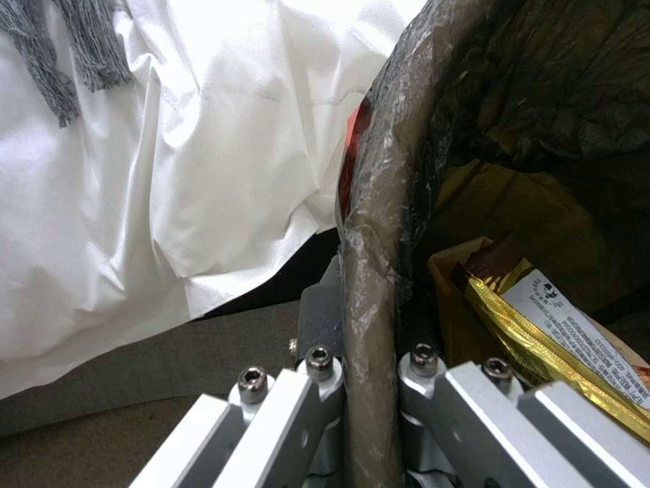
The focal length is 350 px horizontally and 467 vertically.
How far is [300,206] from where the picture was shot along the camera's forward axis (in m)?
0.305

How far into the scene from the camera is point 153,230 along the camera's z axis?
280 millimetres

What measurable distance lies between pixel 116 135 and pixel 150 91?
0.180 ft

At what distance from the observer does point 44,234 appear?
0.311m

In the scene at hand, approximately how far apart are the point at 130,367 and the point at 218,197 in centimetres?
39.9

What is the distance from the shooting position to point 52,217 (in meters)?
0.310

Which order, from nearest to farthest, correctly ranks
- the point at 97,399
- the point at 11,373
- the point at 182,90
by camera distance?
the point at 182,90, the point at 11,373, the point at 97,399

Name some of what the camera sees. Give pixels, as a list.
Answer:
- gold foil wrapper [557, 331]

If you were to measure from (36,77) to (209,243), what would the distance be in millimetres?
176

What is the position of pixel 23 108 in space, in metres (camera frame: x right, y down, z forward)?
(-0.255, -0.086, 0.295)

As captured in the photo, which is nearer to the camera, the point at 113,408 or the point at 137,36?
the point at 137,36

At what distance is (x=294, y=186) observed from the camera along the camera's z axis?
0.965 ft

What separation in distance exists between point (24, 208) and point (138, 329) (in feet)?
0.428

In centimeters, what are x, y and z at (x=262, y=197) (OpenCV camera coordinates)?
(-5.1, -2.8, 28.8)

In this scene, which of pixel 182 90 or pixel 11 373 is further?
pixel 11 373

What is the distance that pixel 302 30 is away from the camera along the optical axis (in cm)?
26.9

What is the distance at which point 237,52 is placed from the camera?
0.864ft

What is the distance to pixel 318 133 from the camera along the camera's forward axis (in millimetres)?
284
